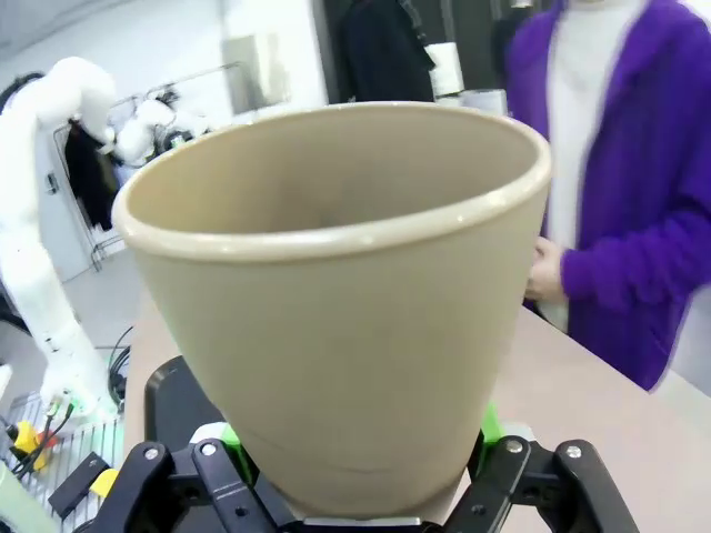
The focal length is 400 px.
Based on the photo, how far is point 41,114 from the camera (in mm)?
551

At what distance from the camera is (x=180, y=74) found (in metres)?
3.180

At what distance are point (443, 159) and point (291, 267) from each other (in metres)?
0.068

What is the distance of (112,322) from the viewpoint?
243.5 cm

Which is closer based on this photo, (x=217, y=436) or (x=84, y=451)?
(x=217, y=436)

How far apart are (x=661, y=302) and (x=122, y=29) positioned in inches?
163.13

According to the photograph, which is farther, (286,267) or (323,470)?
(323,470)

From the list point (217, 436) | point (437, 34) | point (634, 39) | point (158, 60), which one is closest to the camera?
point (217, 436)

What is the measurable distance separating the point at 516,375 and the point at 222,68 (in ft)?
12.742

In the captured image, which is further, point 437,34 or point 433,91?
point 437,34

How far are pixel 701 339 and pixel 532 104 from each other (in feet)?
6.191

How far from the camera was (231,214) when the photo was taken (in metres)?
0.103

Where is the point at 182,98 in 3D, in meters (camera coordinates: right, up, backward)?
(-1.695, 1.678, -3.287)

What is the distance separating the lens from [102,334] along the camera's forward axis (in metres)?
2.336

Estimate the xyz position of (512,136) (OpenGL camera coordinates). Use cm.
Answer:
(3.2, 3.0, -7.8)

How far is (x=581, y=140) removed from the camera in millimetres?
507

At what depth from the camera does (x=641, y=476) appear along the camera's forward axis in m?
0.286

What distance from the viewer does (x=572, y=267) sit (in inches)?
20.08

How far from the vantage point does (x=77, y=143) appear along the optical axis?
286.4 centimetres

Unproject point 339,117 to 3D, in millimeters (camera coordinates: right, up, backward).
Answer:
(-7, 44, -106)

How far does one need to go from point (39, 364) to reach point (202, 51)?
9.920 ft

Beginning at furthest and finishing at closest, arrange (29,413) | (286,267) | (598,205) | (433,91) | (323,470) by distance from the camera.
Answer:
(433,91) > (29,413) > (598,205) > (323,470) > (286,267)

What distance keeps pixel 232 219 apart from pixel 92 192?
156.43 inches
